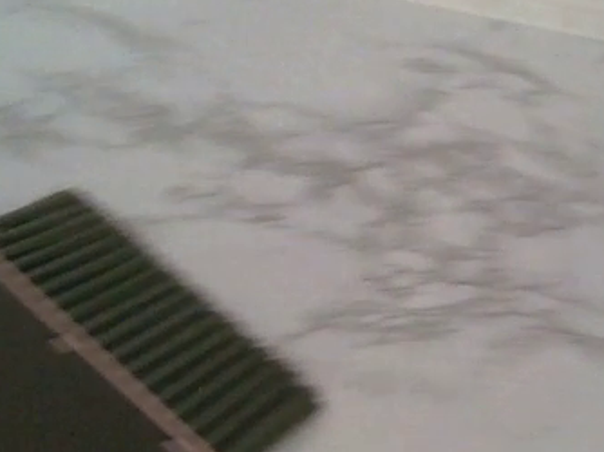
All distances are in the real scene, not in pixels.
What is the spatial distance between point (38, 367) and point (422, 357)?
0.478 ft

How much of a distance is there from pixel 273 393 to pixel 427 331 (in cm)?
7.9

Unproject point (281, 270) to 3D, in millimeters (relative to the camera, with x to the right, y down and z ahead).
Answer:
(-8, 20, 314)

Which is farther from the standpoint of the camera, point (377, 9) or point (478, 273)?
point (377, 9)

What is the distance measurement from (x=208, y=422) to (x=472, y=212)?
17.9 cm

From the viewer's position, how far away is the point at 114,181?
1.094 ft

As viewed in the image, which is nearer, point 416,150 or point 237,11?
point 416,150

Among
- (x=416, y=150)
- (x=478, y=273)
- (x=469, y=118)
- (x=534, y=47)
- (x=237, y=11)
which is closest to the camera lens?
(x=478, y=273)

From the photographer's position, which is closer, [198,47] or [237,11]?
[198,47]

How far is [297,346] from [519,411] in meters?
0.096

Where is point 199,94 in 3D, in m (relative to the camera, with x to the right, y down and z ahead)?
(-0.051, -0.067, 0.382)

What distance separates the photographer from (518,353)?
30.2cm

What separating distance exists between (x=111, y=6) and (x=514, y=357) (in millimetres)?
290

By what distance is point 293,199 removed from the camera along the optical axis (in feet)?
1.125

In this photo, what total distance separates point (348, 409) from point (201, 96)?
0.614ft

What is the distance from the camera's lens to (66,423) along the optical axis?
0.754 ft

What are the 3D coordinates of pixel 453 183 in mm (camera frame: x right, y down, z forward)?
(79, -22, 368)

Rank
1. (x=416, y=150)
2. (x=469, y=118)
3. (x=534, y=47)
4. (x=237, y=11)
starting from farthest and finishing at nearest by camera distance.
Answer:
(x=534, y=47), (x=237, y=11), (x=469, y=118), (x=416, y=150)

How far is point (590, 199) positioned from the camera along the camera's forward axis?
377 millimetres

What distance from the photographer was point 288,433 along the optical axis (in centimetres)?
25.7

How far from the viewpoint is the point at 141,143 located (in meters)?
0.352

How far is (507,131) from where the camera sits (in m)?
0.405

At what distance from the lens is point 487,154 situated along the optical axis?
0.388 meters
